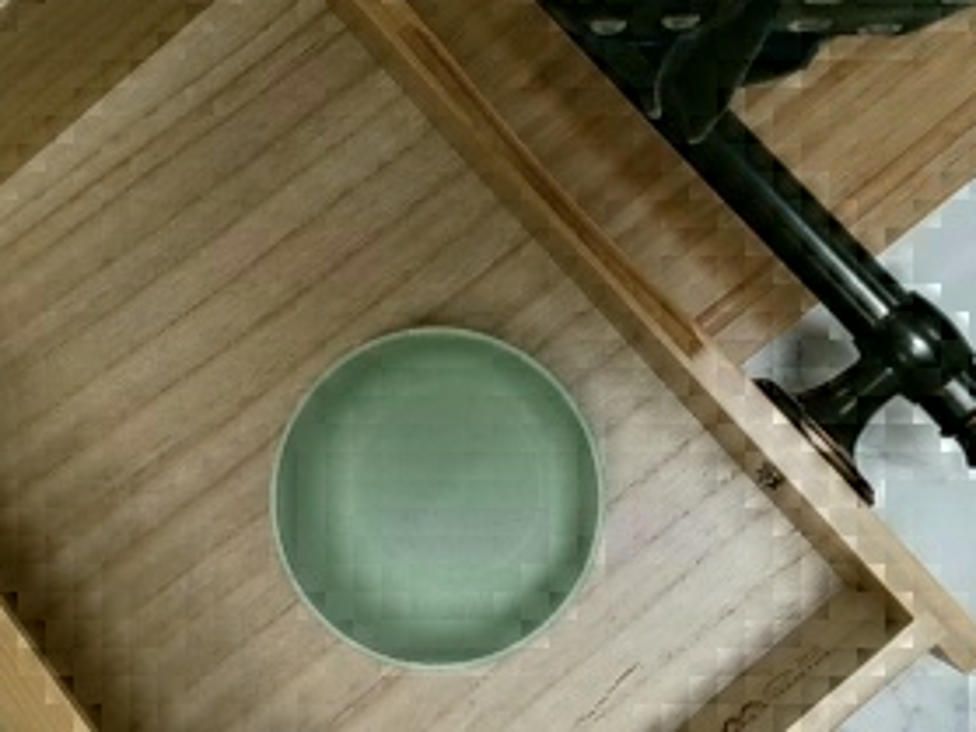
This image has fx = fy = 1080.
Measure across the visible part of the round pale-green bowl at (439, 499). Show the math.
Actual size ≈ 11.2 cm
Edges: (437, 330), (437, 667)
Size in the image = 667 - 330 = 337 px
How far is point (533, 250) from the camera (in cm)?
42.1
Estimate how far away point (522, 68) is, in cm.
44.4
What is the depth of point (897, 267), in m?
0.435
